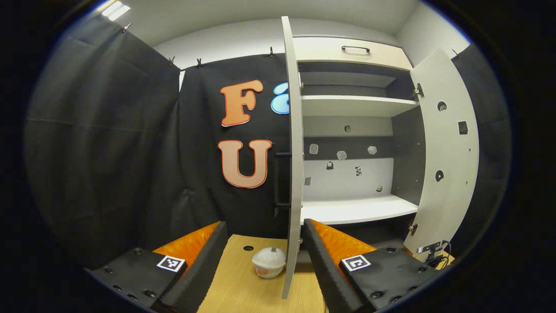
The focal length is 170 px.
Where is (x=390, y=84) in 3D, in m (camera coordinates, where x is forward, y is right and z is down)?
(0.548, 0.539, -0.364)

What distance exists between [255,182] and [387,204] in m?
0.690

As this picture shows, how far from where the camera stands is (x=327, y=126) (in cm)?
69.4

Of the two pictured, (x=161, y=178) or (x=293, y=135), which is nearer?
(x=293, y=135)

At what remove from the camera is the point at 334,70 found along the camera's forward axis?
52.8cm

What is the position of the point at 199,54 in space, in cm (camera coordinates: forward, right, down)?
(104.5, -68.5, -103.8)

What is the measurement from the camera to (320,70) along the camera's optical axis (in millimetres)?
543

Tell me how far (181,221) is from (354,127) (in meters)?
1.102

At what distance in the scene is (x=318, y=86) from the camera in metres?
0.682

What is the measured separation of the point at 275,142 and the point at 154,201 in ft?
2.457

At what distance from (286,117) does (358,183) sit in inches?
20.69

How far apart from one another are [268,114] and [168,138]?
0.619 m

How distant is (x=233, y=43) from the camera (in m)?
1.031

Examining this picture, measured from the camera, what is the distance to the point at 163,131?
0.758 metres

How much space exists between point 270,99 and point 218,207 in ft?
2.608

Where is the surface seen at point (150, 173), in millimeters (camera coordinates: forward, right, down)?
(638, -642, 112)

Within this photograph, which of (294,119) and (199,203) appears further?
(199,203)

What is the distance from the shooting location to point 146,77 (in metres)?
0.569

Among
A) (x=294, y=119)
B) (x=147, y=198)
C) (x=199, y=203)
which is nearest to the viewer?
(x=294, y=119)

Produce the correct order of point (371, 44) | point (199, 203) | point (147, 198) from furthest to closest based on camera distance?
point (199, 203) → point (147, 198) → point (371, 44)

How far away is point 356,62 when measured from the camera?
427mm

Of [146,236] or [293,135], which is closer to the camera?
[293,135]

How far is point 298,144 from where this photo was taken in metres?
0.240
